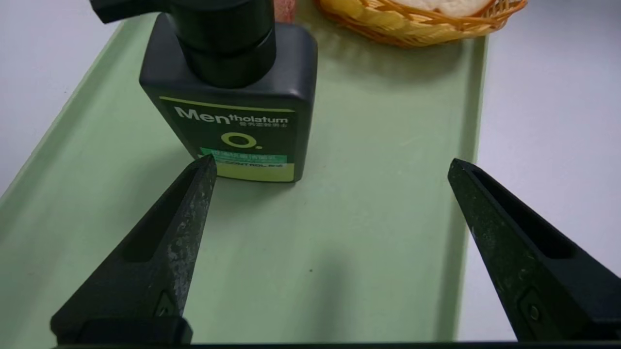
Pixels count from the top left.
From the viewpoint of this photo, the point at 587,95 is 25 centimeters away.
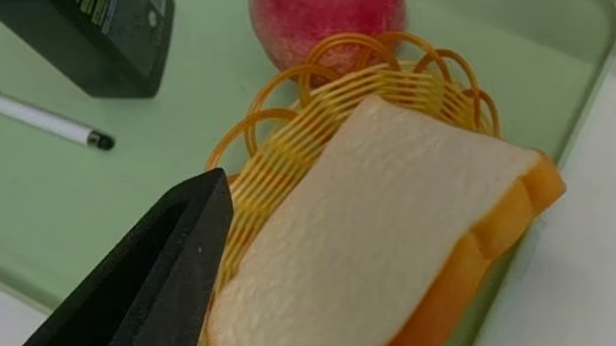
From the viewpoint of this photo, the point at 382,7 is 33 centimeters away.
